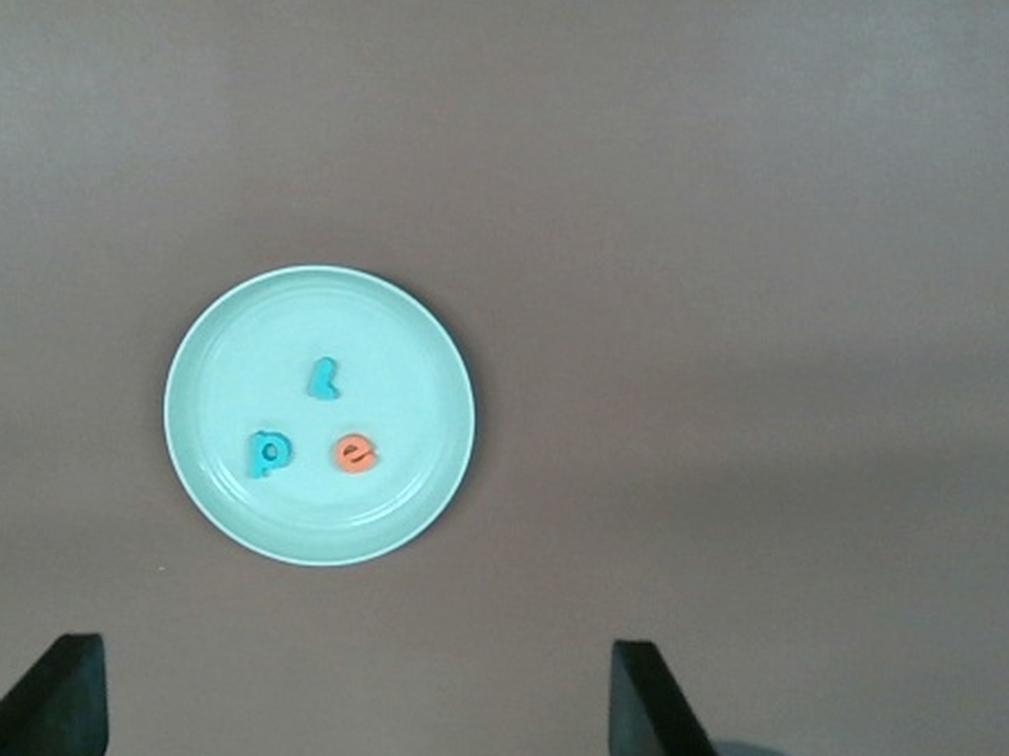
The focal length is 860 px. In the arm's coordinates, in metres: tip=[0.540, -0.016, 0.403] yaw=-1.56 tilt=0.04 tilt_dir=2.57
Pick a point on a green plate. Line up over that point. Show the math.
Green plate: pixel (395, 355)
Spot straight below the gripper: (414, 346)
Error right in the picture ≈ -0.012 m
Error up in the picture ≈ -0.007 m
Picture right, in the arm's axes = (cos(yaw), sin(yaw)) = (cos(-1.56), sin(-1.56)) = (0.011, -1.000)
Picture up, in the arm's axes = (-sin(yaw), cos(yaw)) = (1.000, 0.011)
Move = error right × picture right + error up × picture up = -0.012 × (0.011, -1.000) + (-0.007) × (1.000, 0.011) = (-0.007, 0.012) m
Target = tip + move = (0.540, -0.016) + (-0.007, 0.012) = (0.533, -0.004) m
Distance to move = √((-0.007)² + 0.012²) = 0.014 m
Lined up before moving (within 0.02 m)? 0.014 < 0.02, so yes
